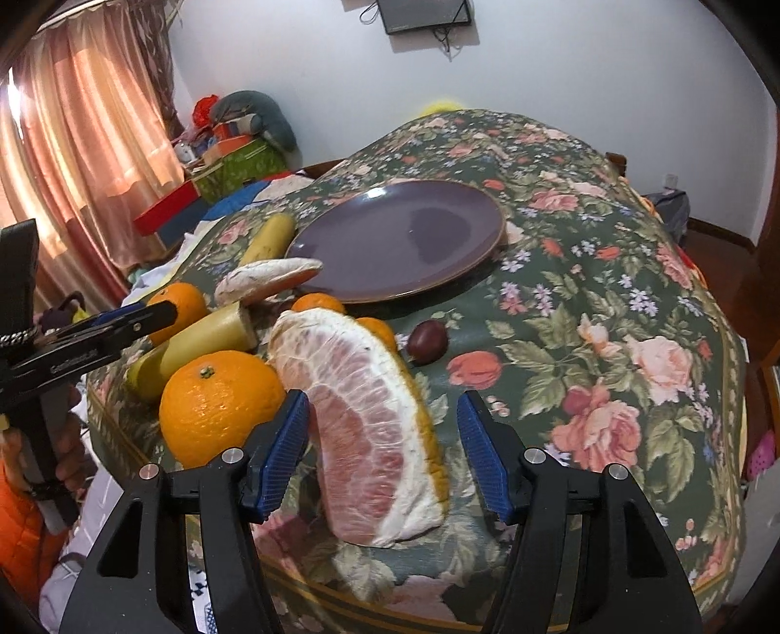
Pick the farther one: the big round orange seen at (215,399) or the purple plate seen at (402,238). the purple plate
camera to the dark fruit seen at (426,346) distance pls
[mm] 157 millimeters
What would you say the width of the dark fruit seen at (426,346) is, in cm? 2.4 centimeters
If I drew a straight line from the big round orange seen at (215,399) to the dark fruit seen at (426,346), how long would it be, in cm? 10.6 centimeters
